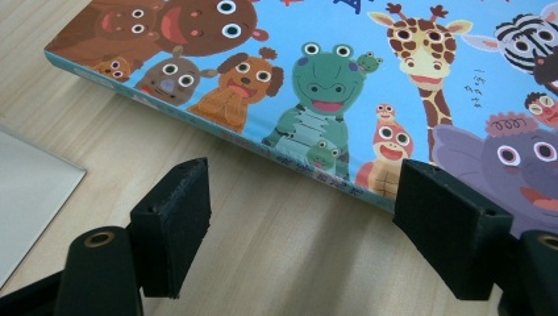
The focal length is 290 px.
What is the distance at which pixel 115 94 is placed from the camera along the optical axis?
0.522 feet

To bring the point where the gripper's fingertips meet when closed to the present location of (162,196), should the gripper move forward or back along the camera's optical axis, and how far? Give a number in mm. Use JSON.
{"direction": "back", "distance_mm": 43}

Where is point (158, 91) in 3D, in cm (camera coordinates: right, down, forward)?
(-5.0, -2.8, 11.9)

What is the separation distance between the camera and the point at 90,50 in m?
0.126

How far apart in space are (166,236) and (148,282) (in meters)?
0.014

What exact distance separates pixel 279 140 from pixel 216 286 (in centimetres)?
7.1

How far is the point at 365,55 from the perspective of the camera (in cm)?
12.9

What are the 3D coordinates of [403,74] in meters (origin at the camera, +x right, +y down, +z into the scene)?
(0.055, -0.037, 0.126)

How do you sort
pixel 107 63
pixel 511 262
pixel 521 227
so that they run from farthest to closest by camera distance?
pixel 107 63 → pixel 521 227 → pixel 511 262

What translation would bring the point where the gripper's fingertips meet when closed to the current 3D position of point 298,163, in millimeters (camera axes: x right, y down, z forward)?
(-2, -5, -3)

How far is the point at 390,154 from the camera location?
11.1 centimetres

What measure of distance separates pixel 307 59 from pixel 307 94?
0.018 meters

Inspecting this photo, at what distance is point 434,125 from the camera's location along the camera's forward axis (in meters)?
0.117

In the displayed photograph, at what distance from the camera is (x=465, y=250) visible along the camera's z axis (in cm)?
6.7

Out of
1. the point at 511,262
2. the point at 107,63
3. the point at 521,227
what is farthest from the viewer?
the point at 107,63

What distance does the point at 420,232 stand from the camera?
8.2 cm

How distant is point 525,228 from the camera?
0.102 metres

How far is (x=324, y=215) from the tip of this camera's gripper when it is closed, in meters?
0.034

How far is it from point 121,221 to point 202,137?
2.19 inches

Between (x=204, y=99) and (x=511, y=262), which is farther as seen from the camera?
(x=204, y=99)

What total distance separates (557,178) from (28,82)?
26.0 centimetres

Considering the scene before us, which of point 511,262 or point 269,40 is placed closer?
point 511,262

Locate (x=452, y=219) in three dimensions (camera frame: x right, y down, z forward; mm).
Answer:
(43, 15, 70)

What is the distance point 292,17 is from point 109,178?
0.120 meters

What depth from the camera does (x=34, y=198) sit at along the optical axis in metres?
0.136

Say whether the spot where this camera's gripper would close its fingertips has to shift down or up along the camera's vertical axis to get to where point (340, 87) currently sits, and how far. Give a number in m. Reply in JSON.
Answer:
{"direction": "up", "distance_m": 0.038}

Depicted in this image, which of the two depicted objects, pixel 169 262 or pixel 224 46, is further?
pixel 224 46
